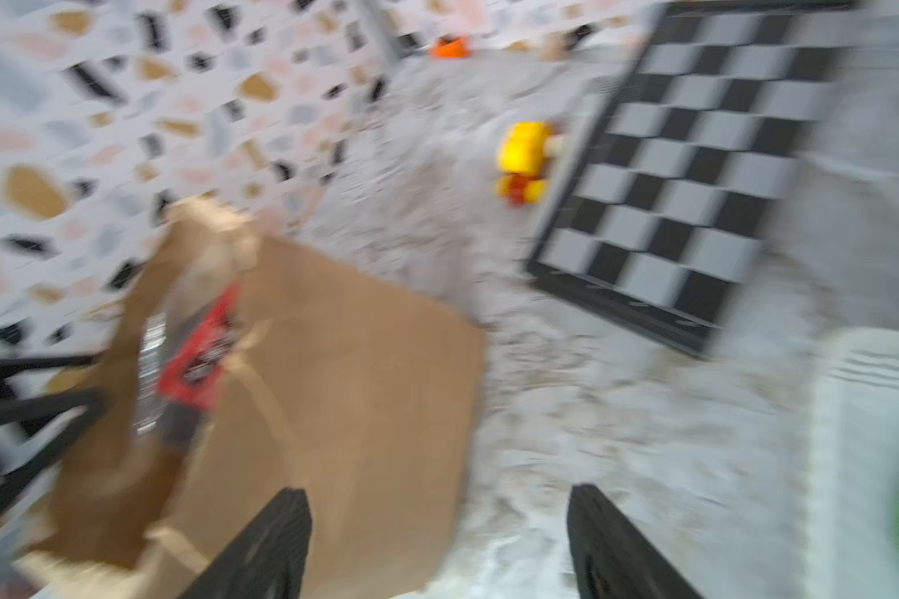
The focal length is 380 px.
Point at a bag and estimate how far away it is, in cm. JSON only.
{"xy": [350, 380], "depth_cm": 26.9}
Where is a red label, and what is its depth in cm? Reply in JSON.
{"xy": [186, 380], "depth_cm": 29.4}
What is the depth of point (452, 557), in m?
0.38
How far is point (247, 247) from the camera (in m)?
0.23
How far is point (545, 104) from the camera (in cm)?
53.7
